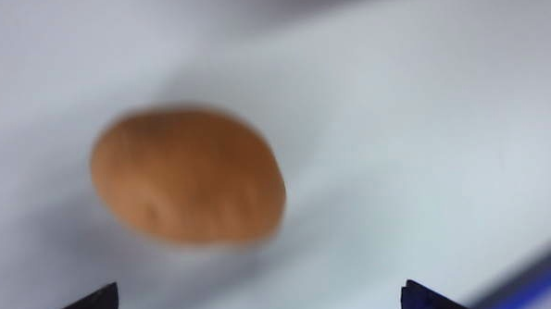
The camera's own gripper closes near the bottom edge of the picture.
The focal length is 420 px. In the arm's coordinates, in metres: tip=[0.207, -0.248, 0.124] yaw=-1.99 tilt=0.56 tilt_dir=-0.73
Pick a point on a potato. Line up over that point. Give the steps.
Potato: at (188, 175)
Going straight down, the gripper lands at: (227, 292)
Error right in the image ~ -0.023 m
Error up in the image ~ 0.047 m
Image right, in the arm's axes = (cos(yaw), sin(yaw)) = (cos(-1.99), sin(-1.99)) = (-0.407, -0.913)
Image up, in the arm's axes = (-sin(yaw), cos(yaw)) = (0.913, -0.407)
Move = error right * image right + error up * image up = -0.023 * (-0.407, -0.913) + 0.047 * (0.913, -0.407) = (0.052, 0.002) m
New position = tip + move = (0.207, -0.248) + (0.052, 0.002) = (0.259, -0.246) m
Distance to move = sqrt(0.052**2 + 0.002**2) = 0.052 m
Lined up already (within 0.02 m)? 0.052 >= 0.02, so no
